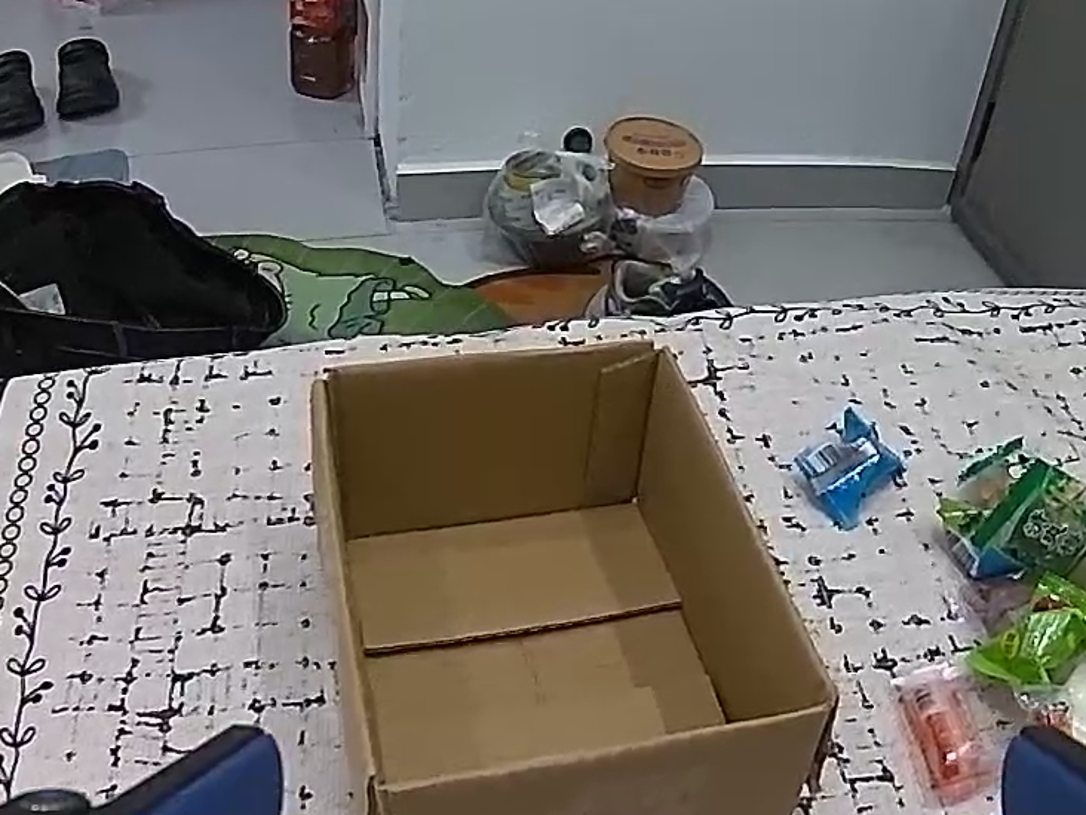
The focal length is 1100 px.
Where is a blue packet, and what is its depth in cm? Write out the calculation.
Position in the image: (849, 462)
Edge pixels: (815, 500), (881, 438)
Apparent span = √((881 − 815)² + (500 − 438)²) = 91 px
Actual span ≈ 4.7 cm
Depth = focal length × actual span / apparent span = 1100 × 4.7 / 91 = 56.8 cm
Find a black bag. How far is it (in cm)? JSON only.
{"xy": [74, 273], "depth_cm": 102.7}
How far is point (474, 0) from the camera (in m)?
1.41
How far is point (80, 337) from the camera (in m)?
0.99
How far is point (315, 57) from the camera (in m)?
1.74
